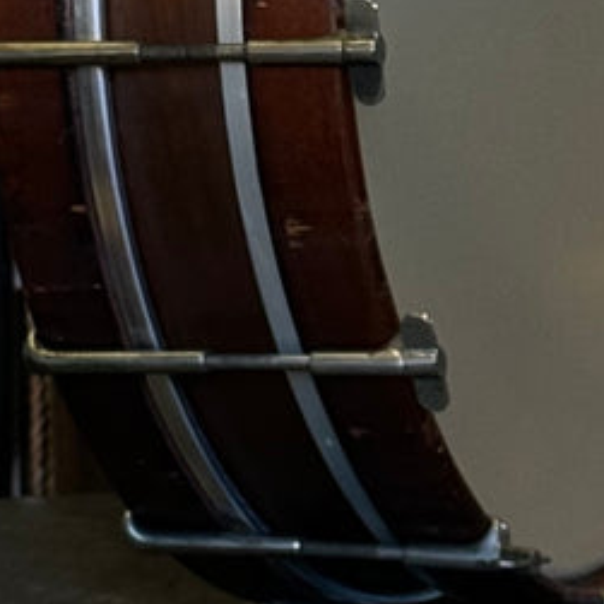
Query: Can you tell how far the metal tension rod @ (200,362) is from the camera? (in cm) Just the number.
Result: 103.4
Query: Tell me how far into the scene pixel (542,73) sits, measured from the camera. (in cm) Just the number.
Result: 115.4
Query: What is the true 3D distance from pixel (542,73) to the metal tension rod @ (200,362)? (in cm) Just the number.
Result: 17.9
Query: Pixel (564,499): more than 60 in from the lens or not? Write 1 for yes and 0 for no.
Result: 0
